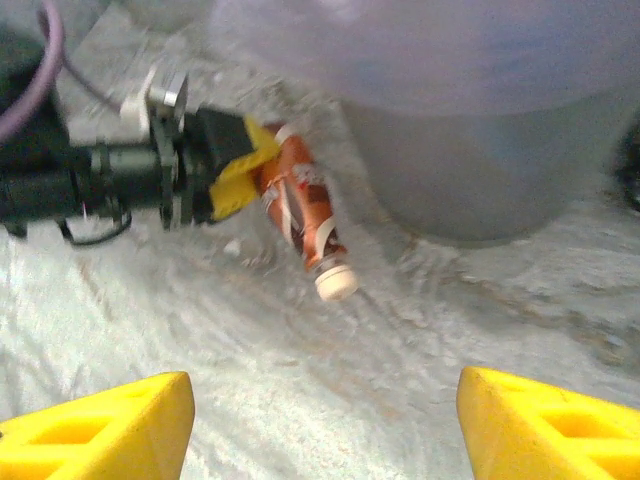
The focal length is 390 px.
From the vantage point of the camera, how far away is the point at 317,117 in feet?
1.616

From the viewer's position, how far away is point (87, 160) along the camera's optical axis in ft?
0.860

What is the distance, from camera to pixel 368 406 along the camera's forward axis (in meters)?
0.338

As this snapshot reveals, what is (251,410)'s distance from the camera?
365 millimetres

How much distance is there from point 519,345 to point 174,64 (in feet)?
2.055

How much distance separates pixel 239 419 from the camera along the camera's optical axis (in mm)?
364

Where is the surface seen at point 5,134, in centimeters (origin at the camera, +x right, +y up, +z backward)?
(-17.5, 5.9, -21.4)

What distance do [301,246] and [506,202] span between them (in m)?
0.158

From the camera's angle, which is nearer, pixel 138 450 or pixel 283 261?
pixel 138 450

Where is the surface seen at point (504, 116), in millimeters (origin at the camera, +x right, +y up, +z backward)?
(93, 63, -198)

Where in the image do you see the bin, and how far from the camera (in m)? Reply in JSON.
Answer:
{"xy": [480, 161], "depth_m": 0.242}

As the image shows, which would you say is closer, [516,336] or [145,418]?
[145,418]

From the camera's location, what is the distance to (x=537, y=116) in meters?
0.194

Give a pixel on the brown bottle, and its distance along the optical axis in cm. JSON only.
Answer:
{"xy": [298, 205], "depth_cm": 31.4}

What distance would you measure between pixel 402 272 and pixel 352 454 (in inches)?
6.55

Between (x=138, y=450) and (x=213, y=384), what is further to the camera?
(x=213, y=384)

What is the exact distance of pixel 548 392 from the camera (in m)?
0.076

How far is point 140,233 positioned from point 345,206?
0.268m

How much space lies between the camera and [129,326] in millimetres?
442
